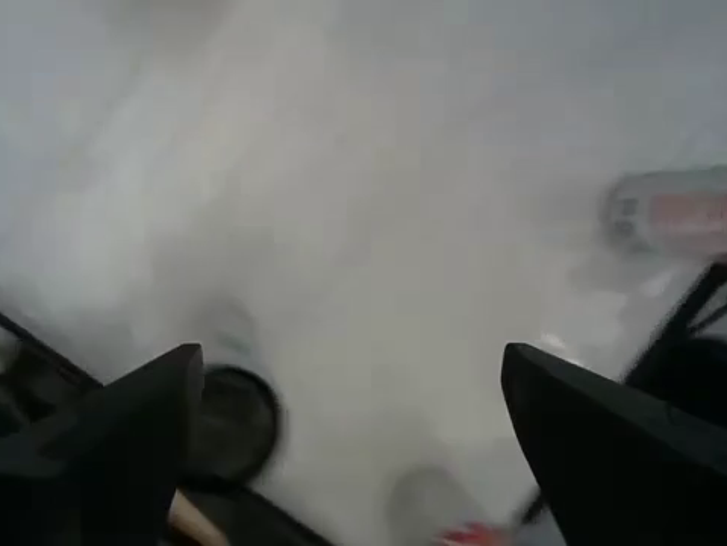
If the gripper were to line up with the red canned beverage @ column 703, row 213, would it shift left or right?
To bring the tool in line with the red canned beverage @ column 703, row 213, nudge it right.
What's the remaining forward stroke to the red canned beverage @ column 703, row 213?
The forward offset of the red canned beverage @ column 703, row 213 from the gripper's fingertips along the approach axis is 21.7 centimeters.
